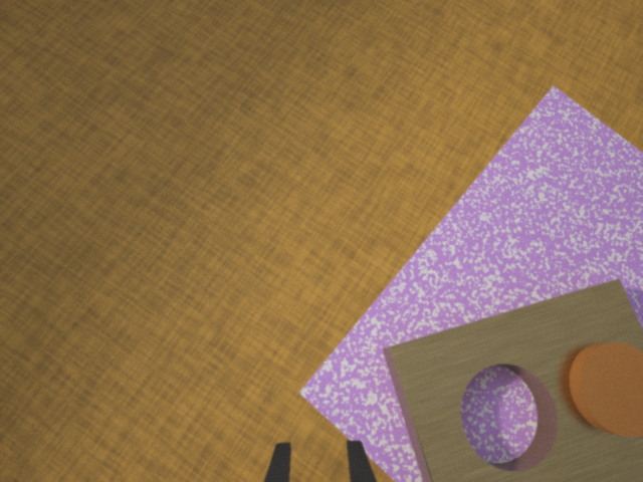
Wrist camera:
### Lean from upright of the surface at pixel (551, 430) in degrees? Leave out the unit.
0

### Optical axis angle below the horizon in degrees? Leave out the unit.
74

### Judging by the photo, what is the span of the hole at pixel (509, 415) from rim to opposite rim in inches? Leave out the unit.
1.9

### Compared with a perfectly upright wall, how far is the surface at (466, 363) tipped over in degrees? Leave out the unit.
90

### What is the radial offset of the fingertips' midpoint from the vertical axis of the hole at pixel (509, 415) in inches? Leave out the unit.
3.8

